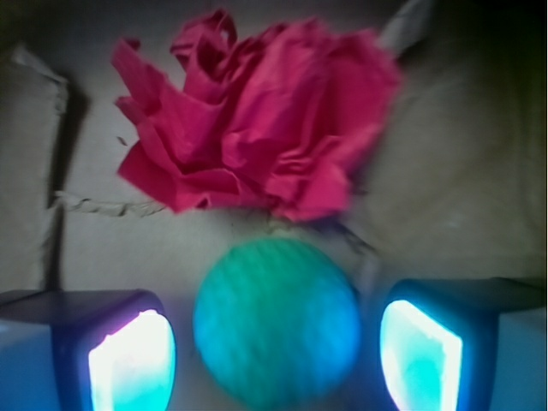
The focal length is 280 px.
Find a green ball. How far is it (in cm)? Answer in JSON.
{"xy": [276, 321], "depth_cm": 5.5}
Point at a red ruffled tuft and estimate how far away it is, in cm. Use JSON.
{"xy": [258, 128], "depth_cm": 5.4}
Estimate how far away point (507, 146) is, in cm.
7.6
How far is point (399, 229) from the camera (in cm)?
8.0
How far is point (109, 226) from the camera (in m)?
0.094
